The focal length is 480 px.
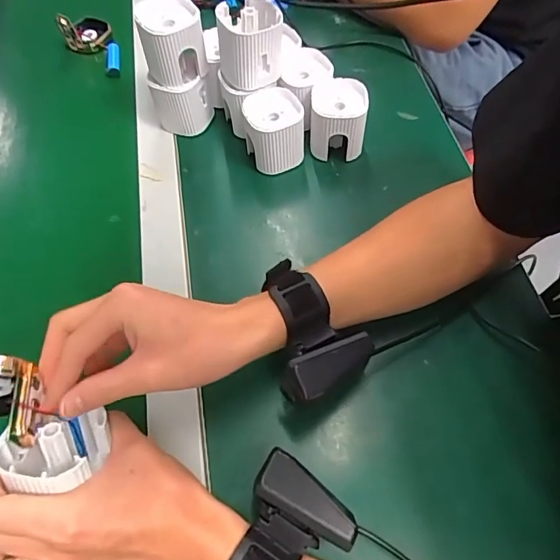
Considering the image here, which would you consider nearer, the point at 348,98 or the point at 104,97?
the point at 348,98

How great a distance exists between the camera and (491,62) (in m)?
0.69

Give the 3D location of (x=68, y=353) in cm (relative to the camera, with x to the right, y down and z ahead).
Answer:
(-12.6, 4.2, 29.2)

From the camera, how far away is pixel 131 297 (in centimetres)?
29.5

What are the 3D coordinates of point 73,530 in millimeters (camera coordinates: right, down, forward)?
(-109, 131, 267)

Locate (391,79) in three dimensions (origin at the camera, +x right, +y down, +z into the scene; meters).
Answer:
(0.135, -0.244, 0.552)

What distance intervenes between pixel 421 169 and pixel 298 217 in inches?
5.59

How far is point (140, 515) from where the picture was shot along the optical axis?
284 millimetres

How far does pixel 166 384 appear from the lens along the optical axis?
11.82 inches

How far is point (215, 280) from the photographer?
0.43 meters

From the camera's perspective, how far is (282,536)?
0.30 m

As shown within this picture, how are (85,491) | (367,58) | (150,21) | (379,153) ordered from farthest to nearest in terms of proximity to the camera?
(367,58)
(379,153)
(150,21)
(85,491)

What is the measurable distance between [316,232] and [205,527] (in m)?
0.26

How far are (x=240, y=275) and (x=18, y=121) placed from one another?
36.3 centimetres

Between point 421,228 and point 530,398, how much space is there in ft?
0.52

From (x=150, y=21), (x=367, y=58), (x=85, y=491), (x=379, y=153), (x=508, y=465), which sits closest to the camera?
(x=85, y=491)

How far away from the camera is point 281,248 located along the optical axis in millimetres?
448

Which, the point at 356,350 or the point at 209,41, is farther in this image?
the point at 209,41

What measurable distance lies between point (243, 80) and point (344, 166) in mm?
134

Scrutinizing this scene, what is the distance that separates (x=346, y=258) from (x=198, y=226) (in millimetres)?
172

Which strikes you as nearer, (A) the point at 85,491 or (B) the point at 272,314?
(A) the point at 85,491

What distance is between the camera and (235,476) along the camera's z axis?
1.240ft

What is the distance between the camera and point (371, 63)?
55.8 cm
